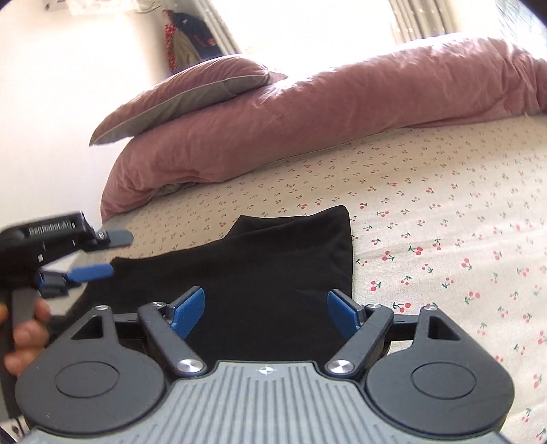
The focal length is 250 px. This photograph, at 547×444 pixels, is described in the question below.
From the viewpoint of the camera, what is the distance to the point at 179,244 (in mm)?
482

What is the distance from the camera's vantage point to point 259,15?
170.9 centimetres

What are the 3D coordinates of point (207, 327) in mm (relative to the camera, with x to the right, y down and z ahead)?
(-73, 115, 289)

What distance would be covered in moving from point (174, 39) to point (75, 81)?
1.127 metres

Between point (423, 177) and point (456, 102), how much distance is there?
11.16 inches

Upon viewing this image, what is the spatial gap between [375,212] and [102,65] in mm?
2074

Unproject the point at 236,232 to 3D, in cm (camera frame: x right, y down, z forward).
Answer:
(-4.9, -0.2, 40.1)

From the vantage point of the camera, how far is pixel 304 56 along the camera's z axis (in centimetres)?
189.0

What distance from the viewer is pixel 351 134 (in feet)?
1.649

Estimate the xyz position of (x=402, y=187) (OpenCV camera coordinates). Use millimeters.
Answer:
(210, -71, 349)

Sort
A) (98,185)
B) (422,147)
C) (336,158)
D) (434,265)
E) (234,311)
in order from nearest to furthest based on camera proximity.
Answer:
(434,265) < (234,311) < (422,147) < (336,158) < (98,185)

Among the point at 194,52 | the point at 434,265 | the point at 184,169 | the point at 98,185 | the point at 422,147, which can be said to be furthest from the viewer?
the point at 194,52

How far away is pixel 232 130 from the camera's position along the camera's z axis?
536 mm

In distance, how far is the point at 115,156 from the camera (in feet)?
4.747

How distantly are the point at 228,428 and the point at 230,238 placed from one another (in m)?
0.362

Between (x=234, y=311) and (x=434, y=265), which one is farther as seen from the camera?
(x=234, y=311)

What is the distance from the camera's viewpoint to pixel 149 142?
25.77 inches

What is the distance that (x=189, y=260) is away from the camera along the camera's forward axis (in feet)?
1.290

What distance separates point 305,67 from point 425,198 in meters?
2.212

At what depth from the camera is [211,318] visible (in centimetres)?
29.7

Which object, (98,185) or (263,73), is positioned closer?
(263,73)

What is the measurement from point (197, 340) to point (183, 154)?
0.471 m

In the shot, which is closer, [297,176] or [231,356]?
[231,356]
